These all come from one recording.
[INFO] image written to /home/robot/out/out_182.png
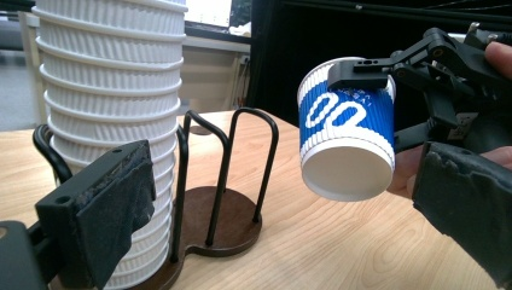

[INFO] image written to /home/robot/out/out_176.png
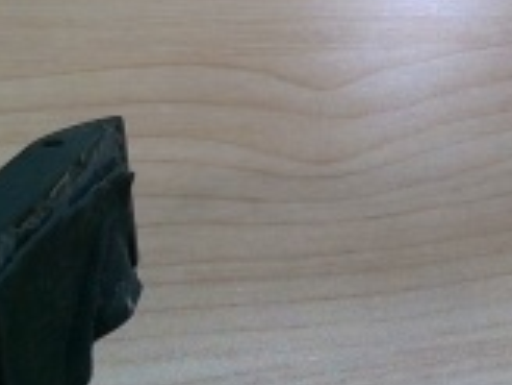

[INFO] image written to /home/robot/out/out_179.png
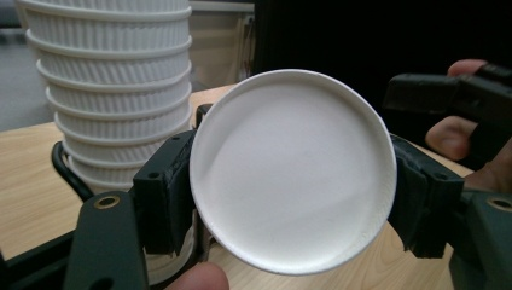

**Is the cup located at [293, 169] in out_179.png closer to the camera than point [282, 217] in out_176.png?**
yes

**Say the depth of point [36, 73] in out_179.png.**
213.2 cm

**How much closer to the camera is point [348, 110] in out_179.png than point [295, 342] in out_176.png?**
4.0 cm

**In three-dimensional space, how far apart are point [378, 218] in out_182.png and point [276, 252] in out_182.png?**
18.3 cm

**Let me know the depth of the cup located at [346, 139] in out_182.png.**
15.3 cm

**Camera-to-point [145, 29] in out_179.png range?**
11.7 cm

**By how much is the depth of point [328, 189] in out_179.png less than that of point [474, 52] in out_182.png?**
7.7 cm

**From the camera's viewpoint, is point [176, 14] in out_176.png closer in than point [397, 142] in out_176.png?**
no

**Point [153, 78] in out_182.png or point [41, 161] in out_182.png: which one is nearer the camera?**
point [153, 78] in out_182.png

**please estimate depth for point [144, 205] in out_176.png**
15.1 cm

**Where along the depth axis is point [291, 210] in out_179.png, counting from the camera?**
8.5 cm

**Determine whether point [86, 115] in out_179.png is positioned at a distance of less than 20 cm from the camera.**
yes

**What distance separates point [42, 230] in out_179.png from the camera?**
25.7 cm

